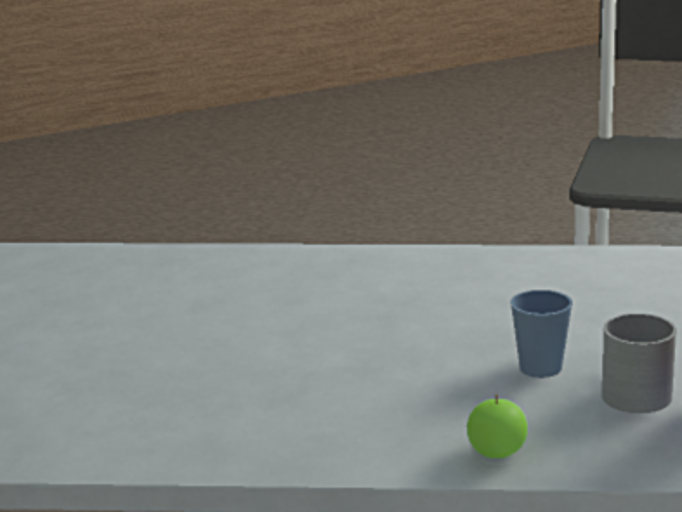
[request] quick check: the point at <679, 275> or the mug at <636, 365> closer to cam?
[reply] the mug at <636, 365>
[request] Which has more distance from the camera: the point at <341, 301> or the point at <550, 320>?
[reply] the point at <341, 301>
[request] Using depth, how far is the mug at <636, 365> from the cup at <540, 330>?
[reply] ~0.12 m
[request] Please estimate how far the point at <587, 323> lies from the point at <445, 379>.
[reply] ~0.22 m
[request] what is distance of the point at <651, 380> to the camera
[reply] ~1.27 m
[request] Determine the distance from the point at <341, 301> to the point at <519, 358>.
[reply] ~0.30 m
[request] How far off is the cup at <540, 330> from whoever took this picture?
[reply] ~1.34 m
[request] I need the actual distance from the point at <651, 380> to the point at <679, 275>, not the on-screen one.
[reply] ~0.38 m
